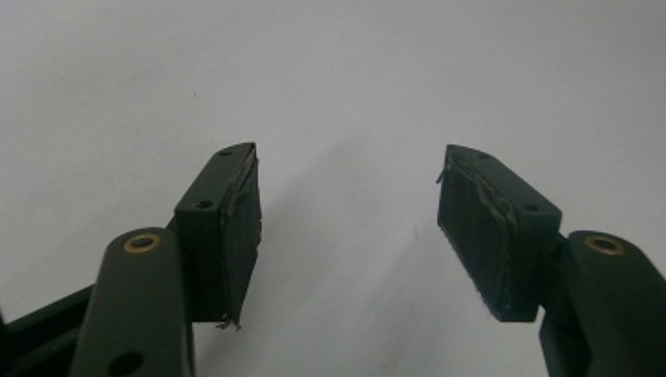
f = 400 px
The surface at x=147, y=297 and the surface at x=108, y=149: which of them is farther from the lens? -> the surface at x=108, y=149
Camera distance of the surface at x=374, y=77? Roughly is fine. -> 16 centimetres
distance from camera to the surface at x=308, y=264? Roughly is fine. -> 13 centimetres
